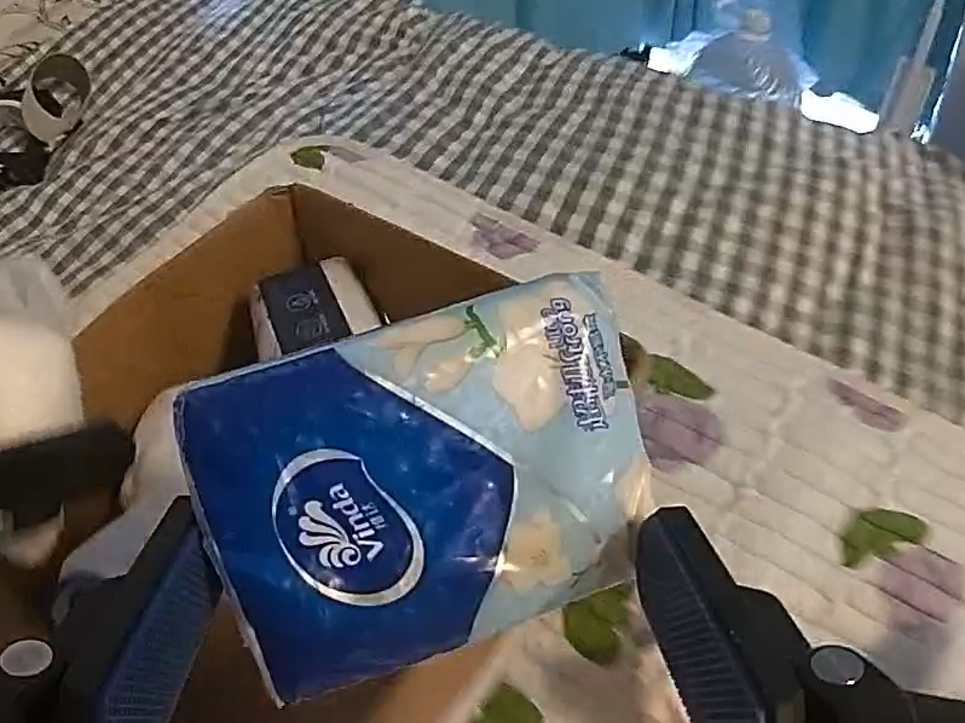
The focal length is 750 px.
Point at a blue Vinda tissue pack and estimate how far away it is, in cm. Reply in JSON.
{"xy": [423, 474], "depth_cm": 11.0}
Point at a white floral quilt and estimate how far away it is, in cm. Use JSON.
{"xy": [919, 595], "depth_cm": 26.1}
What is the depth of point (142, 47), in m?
0.68
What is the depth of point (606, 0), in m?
1.81
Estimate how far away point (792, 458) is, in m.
0.32
